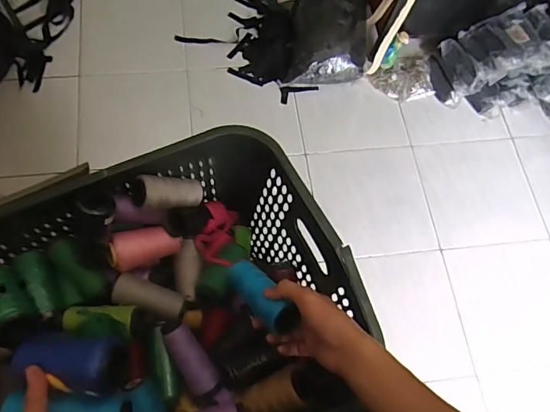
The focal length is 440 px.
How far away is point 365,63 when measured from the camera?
5.463 ft

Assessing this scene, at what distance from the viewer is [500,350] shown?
4.633 ft

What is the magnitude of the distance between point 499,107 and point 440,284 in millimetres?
707

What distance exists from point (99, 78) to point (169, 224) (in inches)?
45.20

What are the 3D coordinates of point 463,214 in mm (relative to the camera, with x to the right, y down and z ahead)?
(649, 31, 1559)

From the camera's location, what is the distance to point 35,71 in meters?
1.544

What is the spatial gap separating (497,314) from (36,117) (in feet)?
5.523

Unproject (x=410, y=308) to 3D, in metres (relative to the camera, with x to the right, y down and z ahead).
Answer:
(0.439, 0.333, 1.459)

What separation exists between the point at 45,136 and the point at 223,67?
685mm

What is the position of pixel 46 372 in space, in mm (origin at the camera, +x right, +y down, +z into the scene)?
(-211, 154, 395)

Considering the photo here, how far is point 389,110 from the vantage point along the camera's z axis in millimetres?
1654

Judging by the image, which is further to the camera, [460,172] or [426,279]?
[460,172]

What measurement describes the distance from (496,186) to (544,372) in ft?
2.015

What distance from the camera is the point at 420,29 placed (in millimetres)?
1638

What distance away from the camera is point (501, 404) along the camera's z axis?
136.1 centimetres

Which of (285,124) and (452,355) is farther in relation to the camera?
(285,124)

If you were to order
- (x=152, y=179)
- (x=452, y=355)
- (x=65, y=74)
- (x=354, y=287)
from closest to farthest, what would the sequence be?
(x=354, y=287) → (x=152, y=179) → (x=452, y=355) → (x=65, y=74)

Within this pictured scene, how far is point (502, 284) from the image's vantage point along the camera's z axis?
58.52 inches

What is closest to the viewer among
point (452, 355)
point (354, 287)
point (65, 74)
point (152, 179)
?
point (354, 287)

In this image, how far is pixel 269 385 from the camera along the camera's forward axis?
0.588 meters

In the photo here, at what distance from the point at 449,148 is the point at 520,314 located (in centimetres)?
60.3

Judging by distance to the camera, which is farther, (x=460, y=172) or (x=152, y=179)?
(x=460, y=172)

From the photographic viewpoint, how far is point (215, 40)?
168.2 cm
